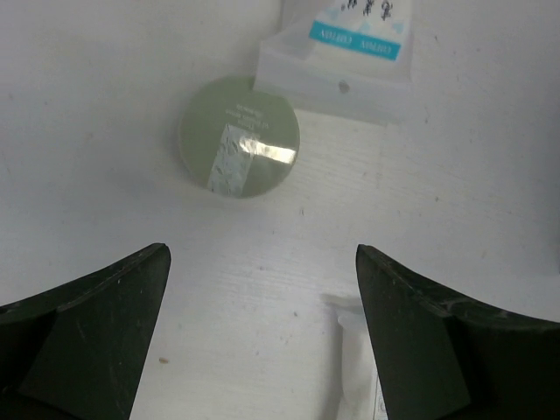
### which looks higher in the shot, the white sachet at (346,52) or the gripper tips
the white sachet at (346,52)

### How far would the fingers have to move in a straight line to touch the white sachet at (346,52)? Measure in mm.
139 mm

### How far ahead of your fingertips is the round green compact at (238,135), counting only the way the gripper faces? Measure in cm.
8.9 cm

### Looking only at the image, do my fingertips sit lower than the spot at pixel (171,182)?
yes

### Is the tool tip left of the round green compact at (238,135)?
no

